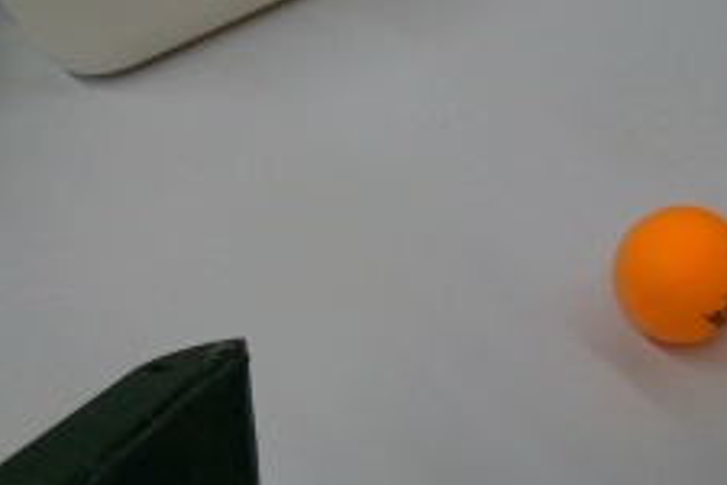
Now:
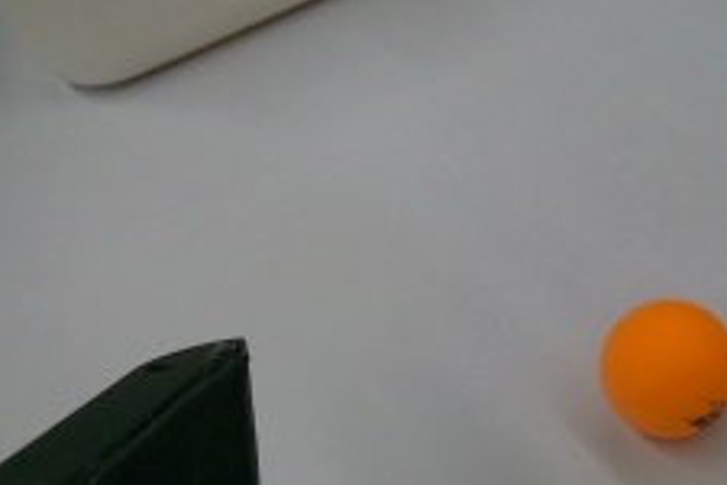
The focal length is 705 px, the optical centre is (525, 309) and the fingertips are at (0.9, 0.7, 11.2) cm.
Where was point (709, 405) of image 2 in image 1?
[724, 300]
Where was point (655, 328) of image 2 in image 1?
[666, 233]
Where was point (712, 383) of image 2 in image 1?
[725, 280]
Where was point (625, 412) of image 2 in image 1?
[638, 316]
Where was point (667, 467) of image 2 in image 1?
[683, 372]
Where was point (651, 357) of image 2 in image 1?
[663, 260]
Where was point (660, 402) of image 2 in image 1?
[674, 301]
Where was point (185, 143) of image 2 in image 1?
[189, 121]
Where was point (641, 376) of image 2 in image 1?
[654, 278]
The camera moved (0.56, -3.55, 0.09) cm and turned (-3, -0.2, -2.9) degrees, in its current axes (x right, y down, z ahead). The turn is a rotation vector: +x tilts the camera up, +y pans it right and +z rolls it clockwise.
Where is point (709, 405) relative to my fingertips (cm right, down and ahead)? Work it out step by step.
Same point in image 1: (724, 300)
Lens distortion: small
With the camera's turn undone = (724, 300) rotated by (3, 0.2, 2.9) degrees = (728, 273)
Shift in y = 273 − 405 = -132 px
Pixels from centre = 273 − 309 = -36 px
Depth = (focal length × move down − pixels from centre × move ahead) / shift = (705 × (-3.55) − (-36) × 0.09) / (-132) = (-2502.75 − (-3.24)) / (-132) = -2499.51 / (-132) = 18.9 cm
Right of the camera = (x − centre x) × depth / focal length = (709 − 525) × 18.9 / 705 = 4.9 cm
Down from the camera = (y − centre y) × depth / focal length = (405 − 309) × 18.9 / 705 = 2.6 cm
From the fingertips = (right, down, depth) − fingertips = (4.9, 2.6, 18.9) − (0.9, 0.7, 11.2) = (4.0, 1.9, 7.7) cm
If I closed now, would that point be between the fingertips? no
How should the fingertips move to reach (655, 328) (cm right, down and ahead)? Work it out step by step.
Same point in image 1: (666, 233)
Lens distortion: small
With the camera's turn undone = (666, 233) rotated by (3, 0.2, 2.9) degrees = (674, 203)
Shift in y = 203 − 328 = -125 px
Pixels from centre = 203 − 309 = -106 px
Depth = (focal length × move down − pixels from centre × move ahead) / shift = (705 × (-3.55) − (-106) × 0.09) / (-125) = (-2502.75 − (-9.54)) / (-125) = -2493.21 / (-125) = 19.9 cm
Right of the camera = (x − centre x) × depth / focal length = (655 − 525) × 19.9 / 705 = 3.7 cm
Down from the camera = (y − centre y) × depth / focal length = (328 − 309) × 19.9 / 705 = 0.5 cm
From the fingertips = (right, down, depth) − fingertips = (3.7, 0.5, 19.9) − (0.9, 0.7, 11.2) = (2.8, -0.2, 8.7) cm
If I closed now, would that point be between the fingertips? no
